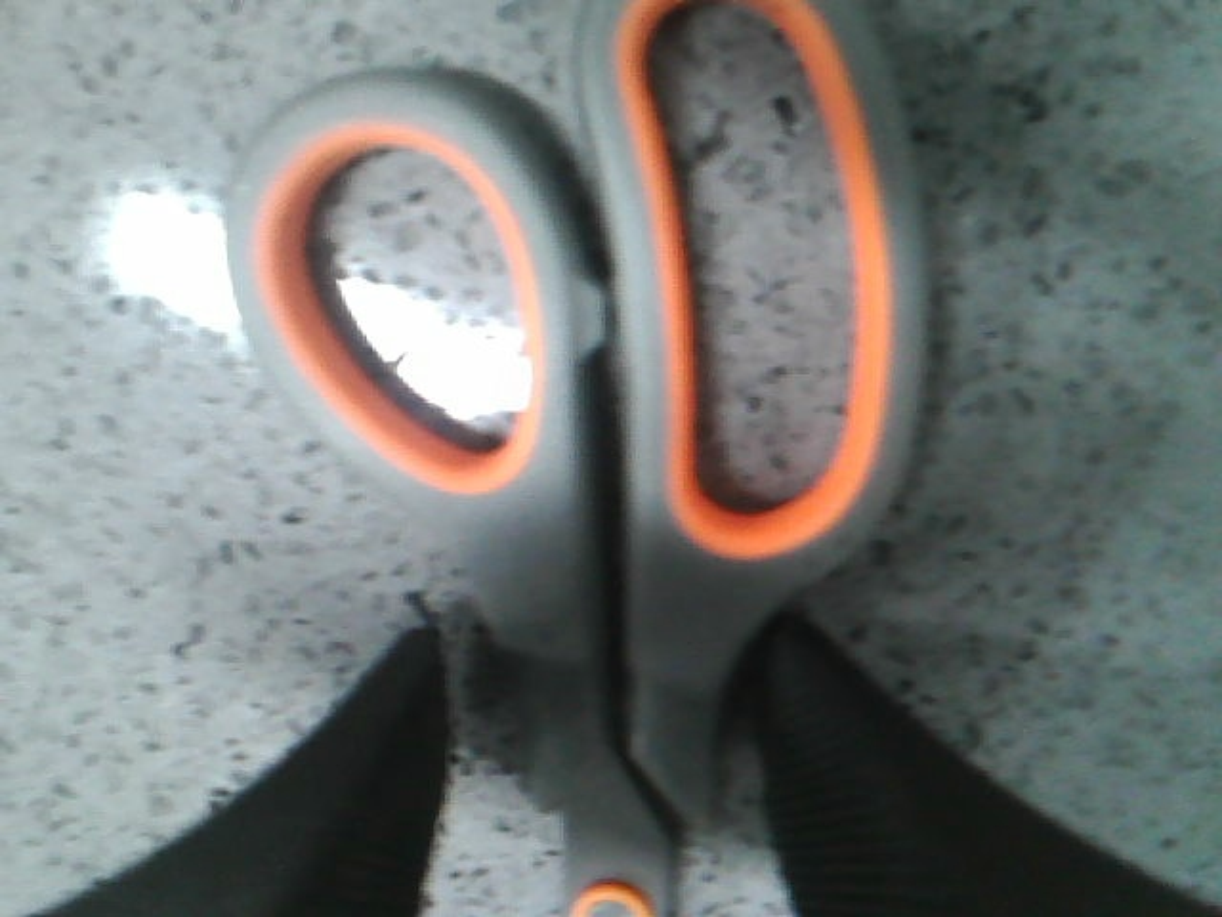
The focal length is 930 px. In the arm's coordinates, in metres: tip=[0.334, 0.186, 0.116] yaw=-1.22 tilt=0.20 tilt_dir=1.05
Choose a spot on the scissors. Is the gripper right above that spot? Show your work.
Scissors: pixel (631, 587)
Going straight down, the gripper lands at: (623, 691)
Error right in the picture ≈ 0.001 m
Error up in the picture ≈ 0.014 m
Picture right, in the arm's axes = (cos(yaw), sin(yaw)) = (cos(-1.22), sin(-1.22)) = (0.344, -0.939)
Picture up, in the arm's axes = (-sin(yaw), cos(yaw)) = (0.939, 0.344)
Move = error right · picture right + error up · picture up = 0.001 · (0.344, -0.939) + 0.014 · (0.939, 0.344) = (0.013, 0.004) m
Goal = tip + move = (0.334, 0.186) + (0.013, 0.004) = (0.347, 0.190) m
Length of the move = √(0.013² + 0.004²) = 0.014 m
Lined up (within 0.02 m)? 0.014 < 0.02, so yes
